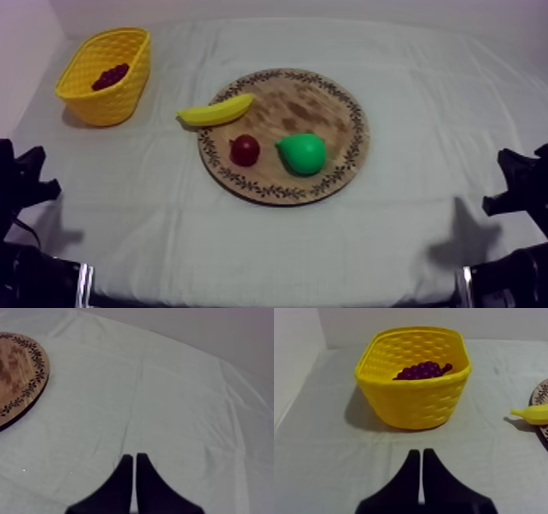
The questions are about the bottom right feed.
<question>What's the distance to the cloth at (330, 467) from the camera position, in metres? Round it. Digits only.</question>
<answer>0.33</answer>
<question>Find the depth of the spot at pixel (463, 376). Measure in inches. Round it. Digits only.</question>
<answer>12</answer>
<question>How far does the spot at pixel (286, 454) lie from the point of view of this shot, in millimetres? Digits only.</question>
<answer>359</answer>
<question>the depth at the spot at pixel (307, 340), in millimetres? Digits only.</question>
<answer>562</answer>
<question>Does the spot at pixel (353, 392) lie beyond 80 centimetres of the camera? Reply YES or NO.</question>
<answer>NO</answer>
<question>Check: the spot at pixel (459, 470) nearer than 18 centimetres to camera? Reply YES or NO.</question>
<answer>NO</answer>
